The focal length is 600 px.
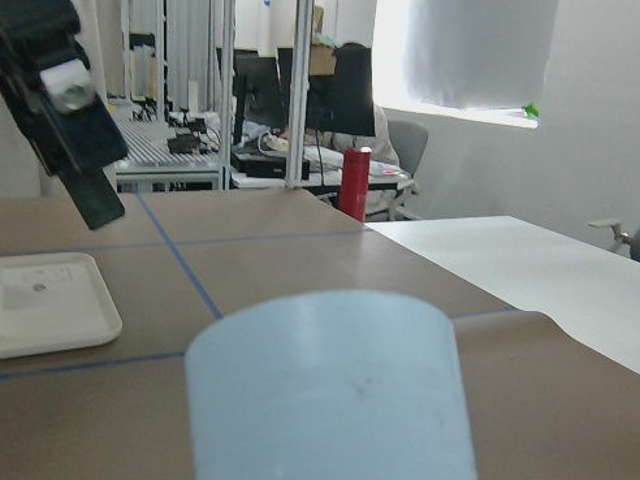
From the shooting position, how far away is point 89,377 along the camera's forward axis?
584mm

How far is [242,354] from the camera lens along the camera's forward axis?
112 millimetres

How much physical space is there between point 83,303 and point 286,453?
714mm

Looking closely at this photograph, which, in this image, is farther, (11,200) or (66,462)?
(11,200)

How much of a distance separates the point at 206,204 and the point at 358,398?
4.033 feet

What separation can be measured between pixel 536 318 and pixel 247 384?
75.7 cm

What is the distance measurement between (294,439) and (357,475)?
0.040ft

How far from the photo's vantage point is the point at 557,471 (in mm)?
496

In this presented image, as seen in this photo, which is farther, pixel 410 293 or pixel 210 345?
pixel 410 293

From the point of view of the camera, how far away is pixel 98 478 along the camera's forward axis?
17.52 inches

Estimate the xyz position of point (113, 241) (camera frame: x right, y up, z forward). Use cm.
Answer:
(-35.3, -0.2, 101.5)

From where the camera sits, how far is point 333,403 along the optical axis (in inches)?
4.09

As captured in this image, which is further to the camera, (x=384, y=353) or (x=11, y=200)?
(x=11, y=200)

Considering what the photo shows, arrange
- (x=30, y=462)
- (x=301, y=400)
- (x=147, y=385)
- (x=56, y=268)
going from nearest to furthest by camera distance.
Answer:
1. (x=301, y=400)
2. (x=30, y=462)
3. (x=147, y=385)
4. (x=56, y=268)

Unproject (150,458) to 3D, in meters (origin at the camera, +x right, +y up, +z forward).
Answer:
(-0.136, -0.175, 0.472)

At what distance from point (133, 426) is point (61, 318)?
0.252 meters

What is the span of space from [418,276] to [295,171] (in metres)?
0.629

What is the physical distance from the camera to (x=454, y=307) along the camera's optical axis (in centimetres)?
82.7

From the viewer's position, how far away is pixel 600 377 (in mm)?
659

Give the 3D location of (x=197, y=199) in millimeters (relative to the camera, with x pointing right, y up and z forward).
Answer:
(-278, 91, 1351)

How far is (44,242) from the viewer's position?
0.985 metres

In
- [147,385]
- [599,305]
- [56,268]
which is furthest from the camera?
[599,305]

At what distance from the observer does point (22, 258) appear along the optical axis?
2.861 feet
